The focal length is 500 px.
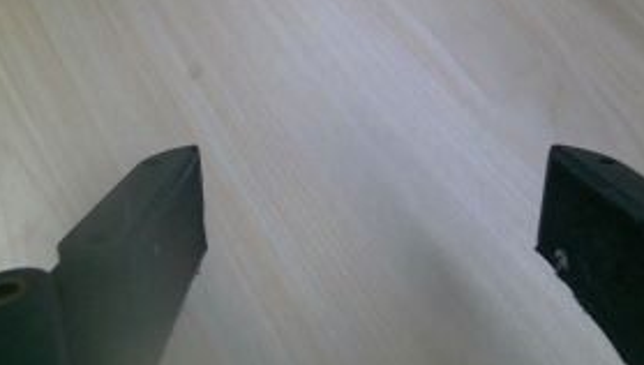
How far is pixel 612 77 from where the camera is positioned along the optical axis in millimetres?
169

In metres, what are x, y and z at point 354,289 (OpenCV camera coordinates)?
(0.010, 0.034, 0.161)

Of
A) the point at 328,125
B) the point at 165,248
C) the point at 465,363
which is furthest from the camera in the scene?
the point at 328,125

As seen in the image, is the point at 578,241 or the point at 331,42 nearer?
the point at 578,241

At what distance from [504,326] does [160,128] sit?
136mm

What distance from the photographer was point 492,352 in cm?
15.1

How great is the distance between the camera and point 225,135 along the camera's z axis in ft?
0.602

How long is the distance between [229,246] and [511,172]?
0.097m

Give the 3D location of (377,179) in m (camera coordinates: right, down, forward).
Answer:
(0.019, -0.001, 0.171)

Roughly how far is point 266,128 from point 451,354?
0.096m

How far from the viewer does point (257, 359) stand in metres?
0.160

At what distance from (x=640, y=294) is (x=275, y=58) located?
145 mm

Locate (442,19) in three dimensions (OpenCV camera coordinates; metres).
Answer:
(0.045, -0.061, 0.184)

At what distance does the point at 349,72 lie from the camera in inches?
7.21

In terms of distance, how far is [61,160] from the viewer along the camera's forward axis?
19.0 centimetres

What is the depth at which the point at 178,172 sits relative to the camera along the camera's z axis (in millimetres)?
91

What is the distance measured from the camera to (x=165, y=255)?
0.084 m

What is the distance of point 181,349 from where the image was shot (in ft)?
0.539

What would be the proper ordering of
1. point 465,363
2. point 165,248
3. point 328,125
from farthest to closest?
point 328,125 → point 465,363 → point 165,248

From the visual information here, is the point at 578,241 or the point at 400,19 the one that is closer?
the point at 578,241

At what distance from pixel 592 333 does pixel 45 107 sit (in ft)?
0.683
